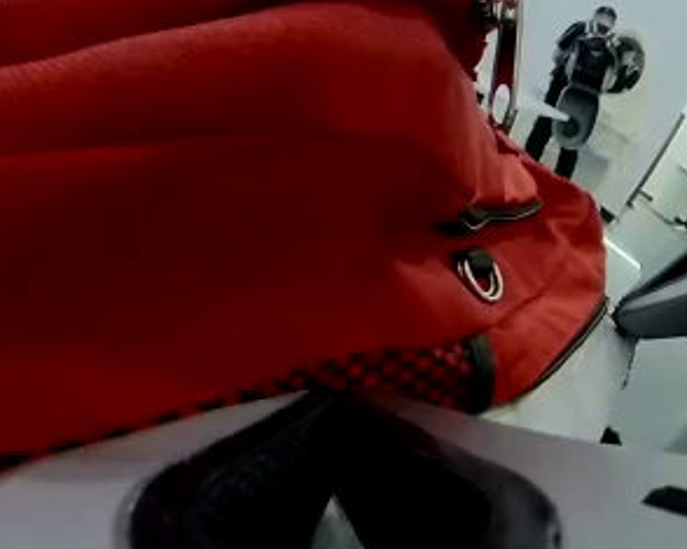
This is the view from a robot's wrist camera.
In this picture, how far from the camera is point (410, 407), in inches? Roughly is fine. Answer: Looks like 4 inches.
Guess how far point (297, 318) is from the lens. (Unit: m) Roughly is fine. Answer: Depth: 0.10 meters.
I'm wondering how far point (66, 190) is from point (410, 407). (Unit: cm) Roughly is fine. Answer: Looks like 10 centimeters.
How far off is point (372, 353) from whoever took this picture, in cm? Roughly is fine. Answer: Approximately 11 centimeters.
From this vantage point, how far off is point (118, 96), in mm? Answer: It's roughly 58 millimeters from the lens.
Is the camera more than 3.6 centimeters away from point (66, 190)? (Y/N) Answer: Y
